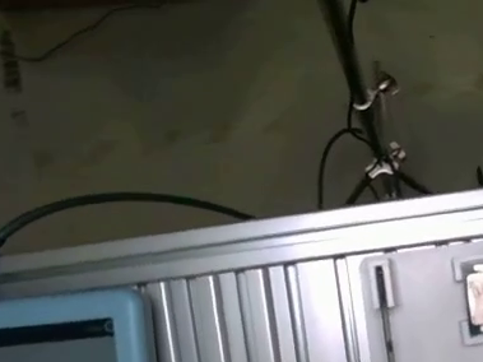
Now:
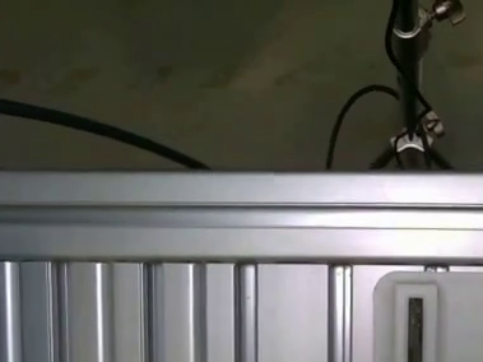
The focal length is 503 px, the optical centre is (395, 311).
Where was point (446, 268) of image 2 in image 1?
[395, 251]
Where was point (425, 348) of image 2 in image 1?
[386, 291]
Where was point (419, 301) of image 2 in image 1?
[380, 267]
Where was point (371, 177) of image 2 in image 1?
[346, 209]
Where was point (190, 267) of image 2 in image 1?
[259, 270]
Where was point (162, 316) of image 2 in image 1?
[248, 299]
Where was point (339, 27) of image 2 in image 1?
[312, 76]
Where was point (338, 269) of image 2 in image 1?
[338, 260]
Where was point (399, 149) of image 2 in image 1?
[373, 176]
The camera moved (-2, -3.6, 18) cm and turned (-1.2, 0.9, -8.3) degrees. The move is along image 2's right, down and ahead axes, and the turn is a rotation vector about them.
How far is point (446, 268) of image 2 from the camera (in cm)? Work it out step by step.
Same point in image 1: (395, 251)
Lens distortion: small
With the camera's turn undone = (395, 251) rotated by (1.2, -0.9, 8.3) degrees = (397, 240)
Parallax in x = 397 - 446 = -49 px
Pixels from centre = 397 - 395 = 2 px
Depth = (focal length * move right - pixels from centre * move ahead) / parallax = (503 * (-2) - 2 * 18) / (-49) = (-1006 - 36) / (-49) = -1042 / (-49) = 21.3 cm
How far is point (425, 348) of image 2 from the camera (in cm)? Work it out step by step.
Same point in image 1: (386, 291)
Lens distortion: small
With the camera's turn undone = (386, 291) rotated by (1.2, -0.9, 8.3) degrees = (382, 279)
Parallax in y = 279 - 348 = -69 px
Pixels from centre = 279 - 311 = -32 px
Depth = (focal length * move down - pixels from centre * move ahead) / parallax = (503 * (-3.6) - (-32) * 18) / (-69) = (-1810.8 - (-576)) / (-69) = -1234.8 / (-69) = 17.9 cm
